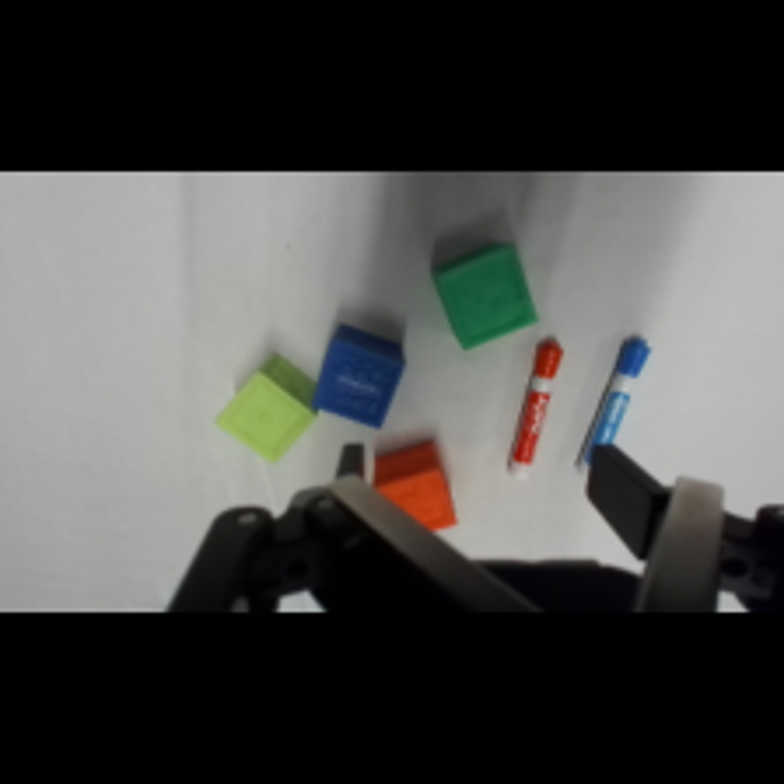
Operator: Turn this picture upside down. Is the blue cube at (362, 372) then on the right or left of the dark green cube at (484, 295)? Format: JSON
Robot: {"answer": "right"}
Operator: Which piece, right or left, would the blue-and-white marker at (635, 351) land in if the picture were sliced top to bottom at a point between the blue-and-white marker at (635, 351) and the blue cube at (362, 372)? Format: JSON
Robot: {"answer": "right"}
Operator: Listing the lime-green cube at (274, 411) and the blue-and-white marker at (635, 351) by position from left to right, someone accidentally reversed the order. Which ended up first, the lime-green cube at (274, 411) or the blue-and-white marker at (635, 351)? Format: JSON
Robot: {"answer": "the blue-and-white marker"}
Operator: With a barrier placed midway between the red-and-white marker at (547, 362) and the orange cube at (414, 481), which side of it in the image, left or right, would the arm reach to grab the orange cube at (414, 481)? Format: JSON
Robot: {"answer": "left"}
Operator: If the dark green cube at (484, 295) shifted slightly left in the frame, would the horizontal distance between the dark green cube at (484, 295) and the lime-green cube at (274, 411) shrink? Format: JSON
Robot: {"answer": "yes"}
